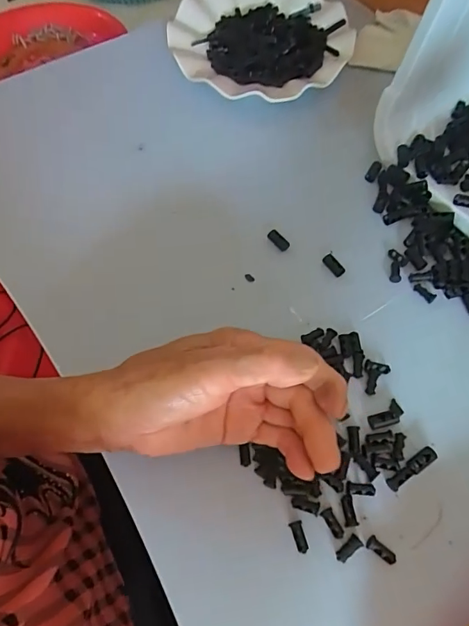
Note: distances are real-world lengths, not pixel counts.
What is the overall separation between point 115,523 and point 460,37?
530 mm

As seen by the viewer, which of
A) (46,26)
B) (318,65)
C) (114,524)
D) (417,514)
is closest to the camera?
(417,514)

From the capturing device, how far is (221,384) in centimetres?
21.7

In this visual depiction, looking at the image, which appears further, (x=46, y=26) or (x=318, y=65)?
(x=46, y=26)

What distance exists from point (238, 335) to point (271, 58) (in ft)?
1.013

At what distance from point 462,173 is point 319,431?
255mm

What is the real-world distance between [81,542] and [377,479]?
242 mm

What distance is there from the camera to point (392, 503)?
0.877ft

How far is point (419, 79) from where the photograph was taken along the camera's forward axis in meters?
0.329

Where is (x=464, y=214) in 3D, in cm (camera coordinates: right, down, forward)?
(17.8, -7.7, 34.2)

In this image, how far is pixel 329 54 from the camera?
0.417 metres

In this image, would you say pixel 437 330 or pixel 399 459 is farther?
pixel 437 330

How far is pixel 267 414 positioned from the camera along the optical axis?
0.839ft

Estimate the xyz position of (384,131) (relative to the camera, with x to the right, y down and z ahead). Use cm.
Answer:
(12.4, -15.0, 35.9)

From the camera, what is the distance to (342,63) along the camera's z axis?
1.324 feet

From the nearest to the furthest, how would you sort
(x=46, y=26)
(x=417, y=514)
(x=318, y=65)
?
(x=417, y=514) → (x=318, y=65) → (x=46, y=26)

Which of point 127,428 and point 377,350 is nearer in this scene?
point 127,428

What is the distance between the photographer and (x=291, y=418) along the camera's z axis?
0.254 meters

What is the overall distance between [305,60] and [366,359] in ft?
0.947

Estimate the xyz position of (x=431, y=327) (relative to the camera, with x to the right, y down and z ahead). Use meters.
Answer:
(0.141, 0.010, 0.318)

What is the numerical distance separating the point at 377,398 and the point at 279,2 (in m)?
0.417

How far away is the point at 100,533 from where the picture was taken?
0.379 m

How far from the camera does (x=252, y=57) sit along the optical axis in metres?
0.411
